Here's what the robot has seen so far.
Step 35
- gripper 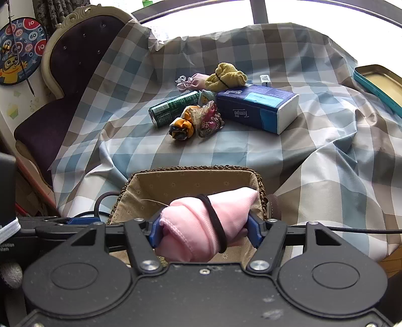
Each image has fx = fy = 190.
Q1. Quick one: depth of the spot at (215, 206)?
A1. Around 0.118 m.

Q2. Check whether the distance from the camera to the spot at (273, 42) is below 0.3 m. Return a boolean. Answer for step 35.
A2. False

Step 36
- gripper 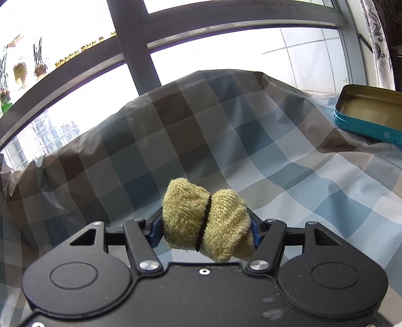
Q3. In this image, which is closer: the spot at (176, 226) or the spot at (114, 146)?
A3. The spot at (176, 226).

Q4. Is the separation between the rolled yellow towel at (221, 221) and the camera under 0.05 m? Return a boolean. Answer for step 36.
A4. False

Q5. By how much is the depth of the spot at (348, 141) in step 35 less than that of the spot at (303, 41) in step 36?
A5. 0.461 m.

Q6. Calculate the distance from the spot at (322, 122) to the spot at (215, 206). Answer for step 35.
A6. Around 0.345 m.

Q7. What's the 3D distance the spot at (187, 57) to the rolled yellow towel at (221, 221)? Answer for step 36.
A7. Around 0.632 m.

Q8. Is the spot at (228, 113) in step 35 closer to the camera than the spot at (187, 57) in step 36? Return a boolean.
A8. True

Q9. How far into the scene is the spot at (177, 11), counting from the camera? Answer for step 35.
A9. Around 0.727 m.

